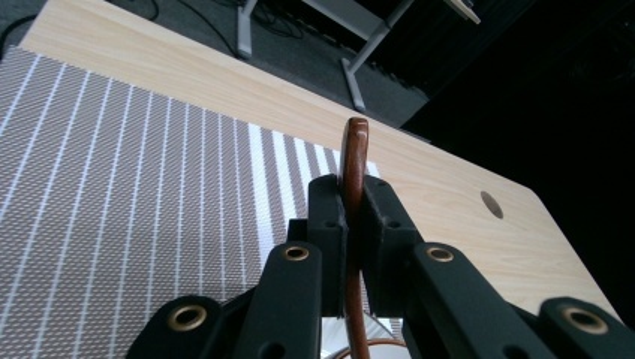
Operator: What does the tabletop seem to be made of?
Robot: It seems to be made of light-coloured wood or a wood-look laminate.
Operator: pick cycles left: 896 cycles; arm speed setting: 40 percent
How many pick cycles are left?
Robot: 896 cycles
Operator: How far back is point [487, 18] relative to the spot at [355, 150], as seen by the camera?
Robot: approx. 82.6 inches
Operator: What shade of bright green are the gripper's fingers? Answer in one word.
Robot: Black
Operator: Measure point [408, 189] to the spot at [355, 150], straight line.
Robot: approx. 11.5 inches
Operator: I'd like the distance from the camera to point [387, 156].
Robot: approx. 15.2 inches
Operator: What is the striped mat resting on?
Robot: The table
